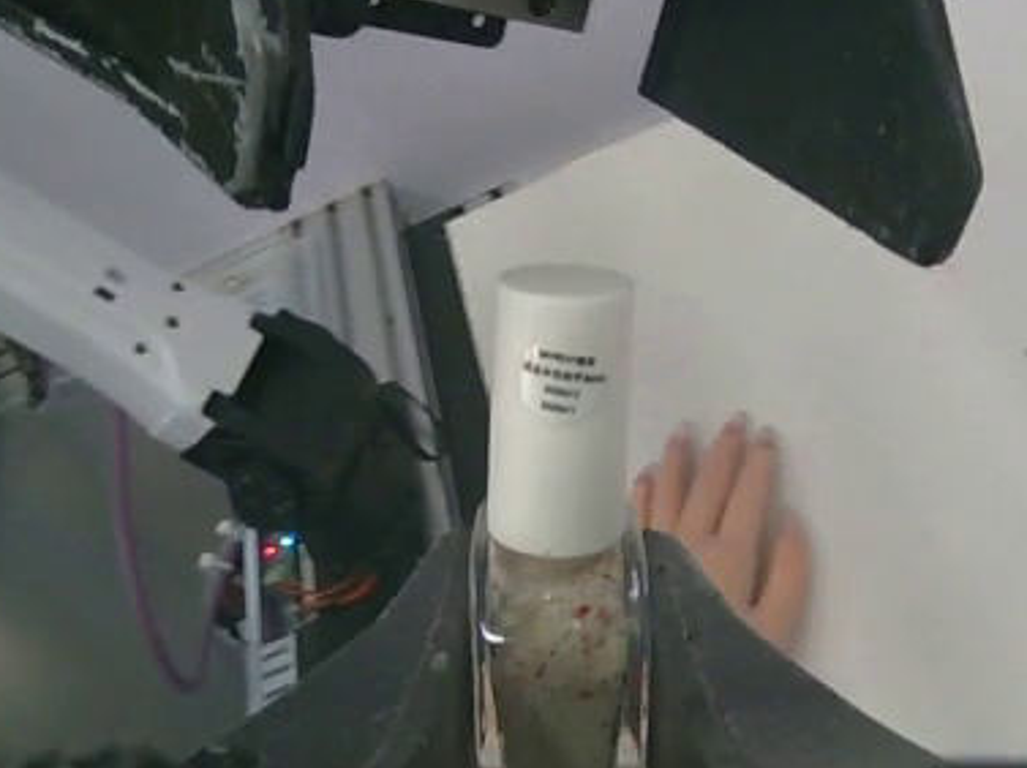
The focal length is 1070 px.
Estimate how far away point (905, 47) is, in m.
0.142
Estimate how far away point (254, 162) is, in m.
0.095
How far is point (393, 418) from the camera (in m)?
0.580
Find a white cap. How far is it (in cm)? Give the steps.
Pixel: (562, 328)
Opposite edges: (490, 408), (629, 413)
Apparent size = sqrt((629 - 490)^2 + (413 - 408)^2) = 139 px
Physical size ≈ 1.6 cm
Distance = focal length * physical size / apparent size = 1070 * 1.6 / 139 = 12.3 cm
